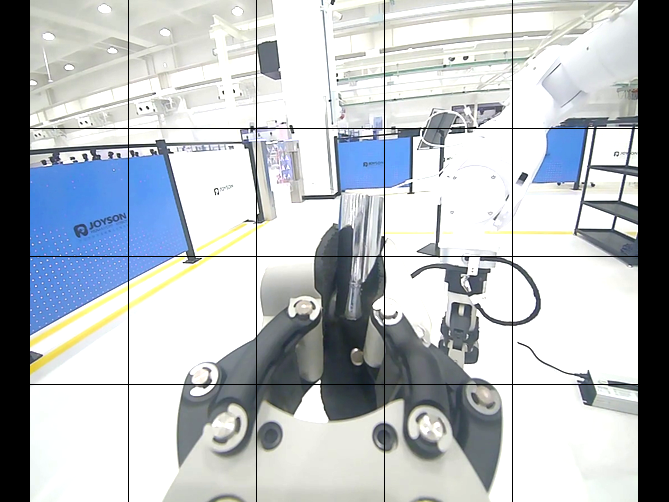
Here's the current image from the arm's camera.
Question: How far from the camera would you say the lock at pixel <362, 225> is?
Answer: 0.3 feet.

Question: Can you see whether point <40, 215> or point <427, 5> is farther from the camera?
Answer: Point <427, 5>.

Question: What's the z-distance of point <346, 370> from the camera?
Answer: 0.4 feet.

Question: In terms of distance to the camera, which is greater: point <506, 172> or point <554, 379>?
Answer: Point <554, 379>.

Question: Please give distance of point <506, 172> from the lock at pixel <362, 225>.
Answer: 1.2 feet.

